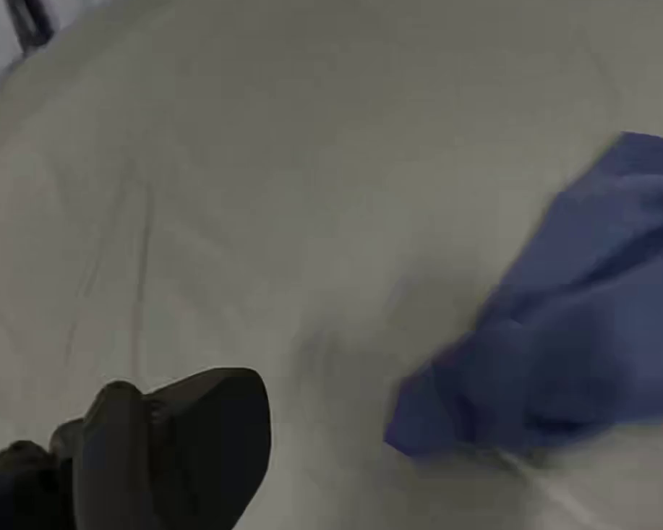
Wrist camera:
Guess how far the surface at (612,116) is from the lens. Roughly is fine. -> 26 centimeters
Guess how far the surface at (320,97) is from the lens. Roughly is fine. -> 32 centimeters
Guess how far the surface at (510,241) is from the lens. Roughly is fine. -> 22 centimeters
Guess how far the surface at (437,150) is from the lens. Roughly is fine. -> 26 centimeters
Guess how far the surface at (623,399) is from the lens. Roughly is fine. -> 13 centimeters
Guess how far the surface at (610,81) is from the lens. Roughly is fine. -> 28 centimeters
depth of the surface at (536,235)
Roughly is fine. -> 21 centimeters
What's the 3D distance the surface at (536,235) to the surface at (623,399)? Roughly is fine. -> 11 centimeters
